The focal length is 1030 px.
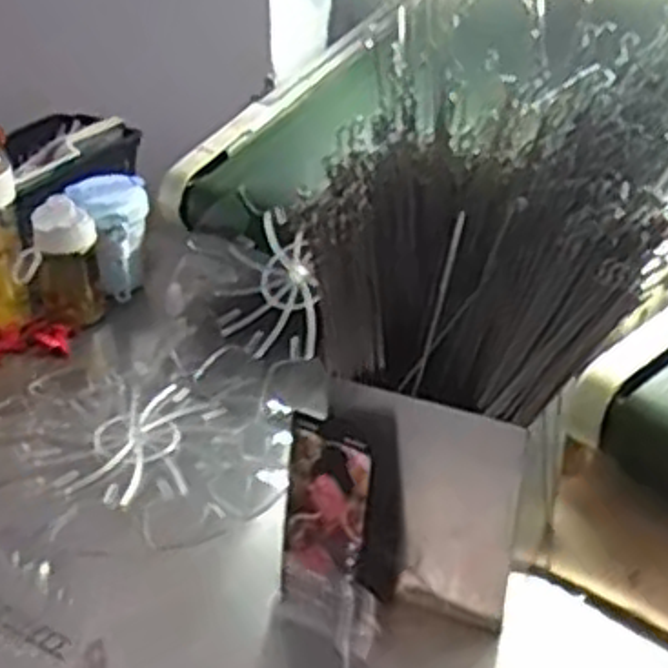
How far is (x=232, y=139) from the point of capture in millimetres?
1358

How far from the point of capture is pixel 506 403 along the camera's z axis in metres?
0.70

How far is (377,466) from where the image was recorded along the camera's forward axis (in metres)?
0.78

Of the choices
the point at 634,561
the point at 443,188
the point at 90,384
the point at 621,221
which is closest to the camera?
the point at 621,221

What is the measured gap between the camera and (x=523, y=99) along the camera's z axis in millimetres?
695

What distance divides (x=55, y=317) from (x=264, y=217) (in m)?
0.27

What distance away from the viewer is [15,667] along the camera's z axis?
71.6cm

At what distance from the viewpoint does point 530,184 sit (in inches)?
25.67

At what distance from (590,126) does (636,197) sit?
0.160ft

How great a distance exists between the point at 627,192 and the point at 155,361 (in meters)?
0.72

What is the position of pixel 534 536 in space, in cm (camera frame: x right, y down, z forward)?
(15.3, 15.5, 79.5)

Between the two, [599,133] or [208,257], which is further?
[208,257]

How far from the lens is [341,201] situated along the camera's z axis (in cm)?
69.3

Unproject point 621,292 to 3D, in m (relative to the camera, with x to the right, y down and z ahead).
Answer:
(0.169, -0.024, 0.622)

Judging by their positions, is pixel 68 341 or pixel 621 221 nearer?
pixel 621 221

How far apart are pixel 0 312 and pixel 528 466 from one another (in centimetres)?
67.8

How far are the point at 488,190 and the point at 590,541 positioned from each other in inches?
13.56

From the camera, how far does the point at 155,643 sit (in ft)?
2.54

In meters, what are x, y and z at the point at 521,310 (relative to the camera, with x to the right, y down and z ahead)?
(0.120, -0.015, 0.676)

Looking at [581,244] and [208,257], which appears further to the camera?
[208,257]

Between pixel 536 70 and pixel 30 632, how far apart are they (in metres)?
0.52

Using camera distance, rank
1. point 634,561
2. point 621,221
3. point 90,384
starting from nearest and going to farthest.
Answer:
point 621,221 < point 634,561 < point 90,384

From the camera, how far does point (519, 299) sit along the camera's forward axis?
67.6 centimetres
